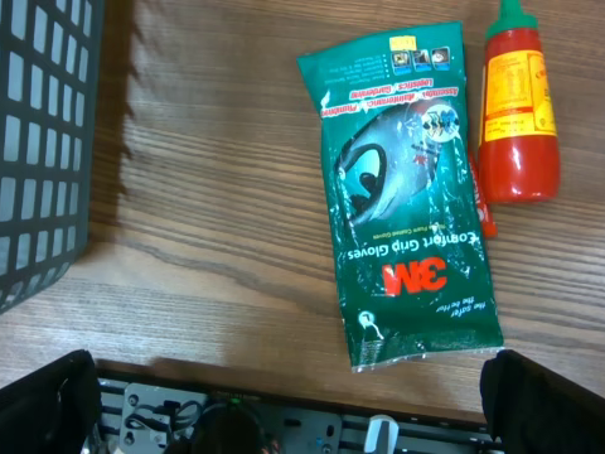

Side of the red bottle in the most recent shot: right.
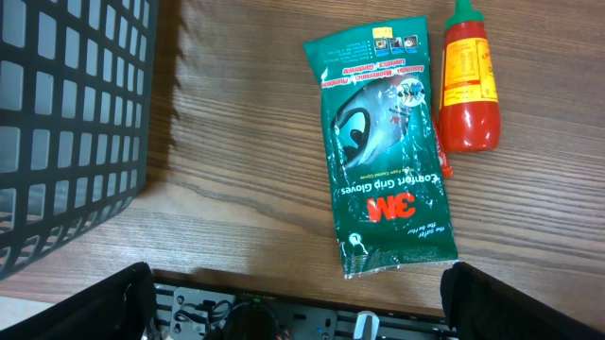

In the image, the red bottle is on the right.
